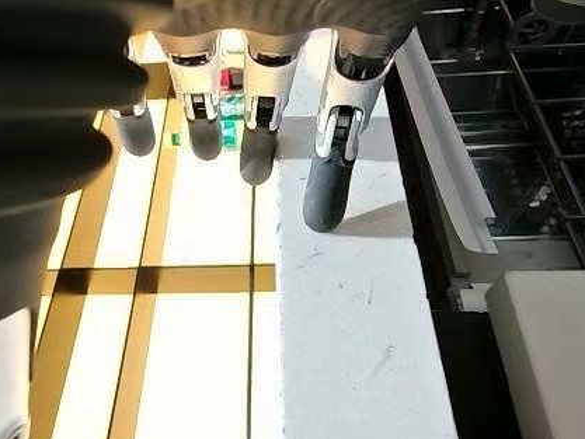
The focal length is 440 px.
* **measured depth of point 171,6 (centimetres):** 6.3
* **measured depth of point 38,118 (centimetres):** 5.0
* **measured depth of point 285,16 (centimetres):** 7.6
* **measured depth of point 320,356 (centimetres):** 11.1
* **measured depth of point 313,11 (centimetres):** 7.6
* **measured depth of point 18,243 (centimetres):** 5.3
